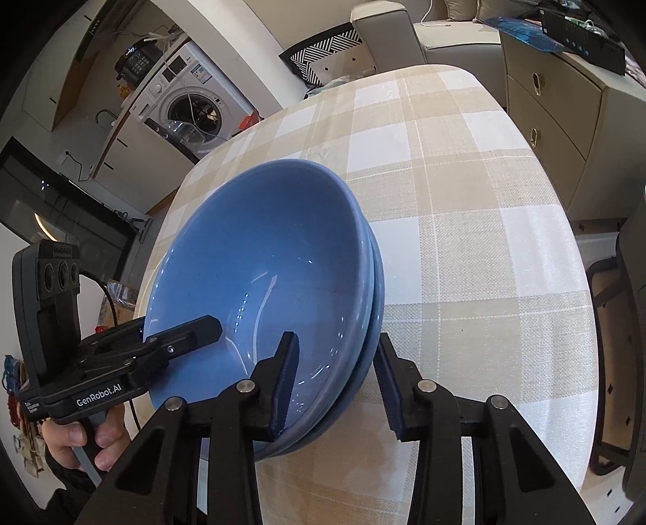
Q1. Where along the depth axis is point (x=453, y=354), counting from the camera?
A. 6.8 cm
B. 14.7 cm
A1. B.

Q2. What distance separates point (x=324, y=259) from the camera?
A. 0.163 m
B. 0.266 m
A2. A.

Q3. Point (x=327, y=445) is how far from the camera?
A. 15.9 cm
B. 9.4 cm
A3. A.

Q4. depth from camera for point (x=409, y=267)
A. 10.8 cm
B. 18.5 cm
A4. B.

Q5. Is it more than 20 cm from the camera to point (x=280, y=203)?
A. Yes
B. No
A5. B.

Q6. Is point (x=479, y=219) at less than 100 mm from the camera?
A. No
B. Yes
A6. A.

